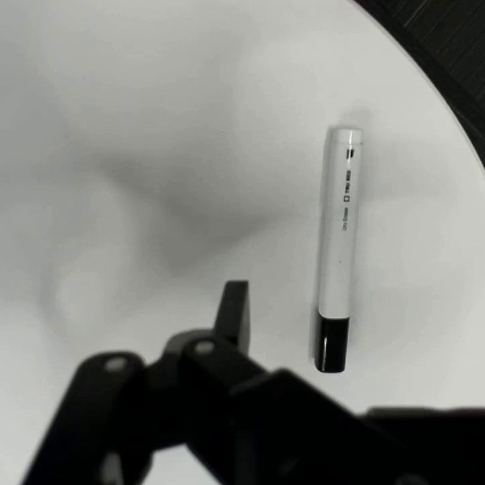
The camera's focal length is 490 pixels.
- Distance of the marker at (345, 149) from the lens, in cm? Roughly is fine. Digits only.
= 25
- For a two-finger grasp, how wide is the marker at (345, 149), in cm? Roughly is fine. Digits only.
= 2
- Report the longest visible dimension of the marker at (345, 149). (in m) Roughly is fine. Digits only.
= 0.13
